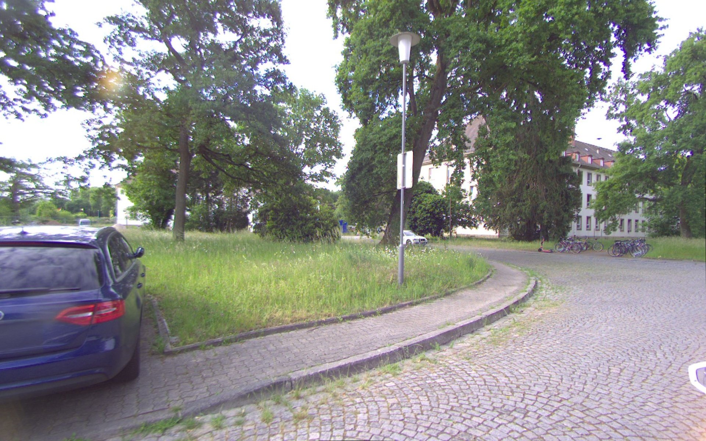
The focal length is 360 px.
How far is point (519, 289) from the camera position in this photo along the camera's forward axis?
29.0 feet

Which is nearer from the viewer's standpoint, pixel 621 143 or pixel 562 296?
pixel 562 296

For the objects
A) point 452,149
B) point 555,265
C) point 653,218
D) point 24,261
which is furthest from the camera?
point 653,218

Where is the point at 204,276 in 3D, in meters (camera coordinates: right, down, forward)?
(-2.95, 1.01, 7.07)

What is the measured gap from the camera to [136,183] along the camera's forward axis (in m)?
39.7

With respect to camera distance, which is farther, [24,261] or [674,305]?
[674,305]

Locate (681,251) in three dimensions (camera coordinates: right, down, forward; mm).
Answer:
(20224, 1669, 22437)

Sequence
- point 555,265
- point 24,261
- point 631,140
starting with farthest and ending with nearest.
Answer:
point 631,140 > point 555,265 > point 24,261

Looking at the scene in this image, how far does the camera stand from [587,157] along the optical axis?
61.9 m

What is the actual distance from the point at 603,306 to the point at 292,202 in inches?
888

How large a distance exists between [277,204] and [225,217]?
17200 millimetres

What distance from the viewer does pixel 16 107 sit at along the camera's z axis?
80.9 ft

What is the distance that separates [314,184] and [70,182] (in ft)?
88.0

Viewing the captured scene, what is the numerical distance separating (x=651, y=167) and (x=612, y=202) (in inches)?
351

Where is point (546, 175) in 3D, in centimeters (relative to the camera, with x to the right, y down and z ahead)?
(1716, -411, 3258)

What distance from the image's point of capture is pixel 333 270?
7508 mm

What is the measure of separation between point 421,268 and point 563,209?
96.6 feet

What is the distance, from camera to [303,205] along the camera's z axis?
28791 mm

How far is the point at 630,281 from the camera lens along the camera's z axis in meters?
10.4

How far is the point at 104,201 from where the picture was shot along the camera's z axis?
1620 centimetres

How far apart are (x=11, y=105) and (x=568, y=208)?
45455 mm

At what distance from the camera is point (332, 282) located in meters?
6.89

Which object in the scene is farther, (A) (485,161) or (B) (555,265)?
(A) (485,161)
